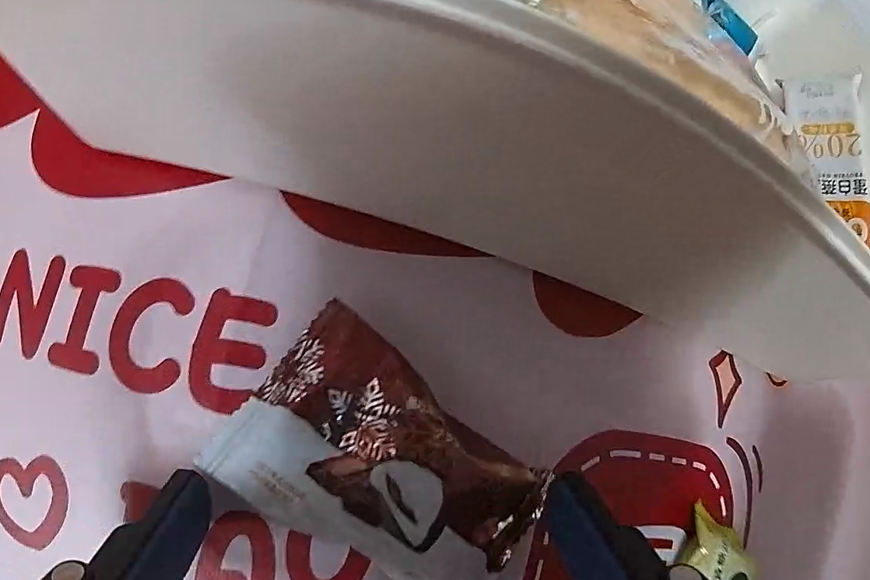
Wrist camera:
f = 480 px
Input: Destination is the white snack bin located at (400, 93). Moving the brown packet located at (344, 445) there: closer to the camera or farther from the camera?
Output: Closer
Input: If you start at the white snack bin located at (400, 93) and move toward the brown packet in the picture, do you go down or up?
Output: Down
Input: Looking at the gripper camera image, is the brown packet wider than 0.09 meters?
Output: No
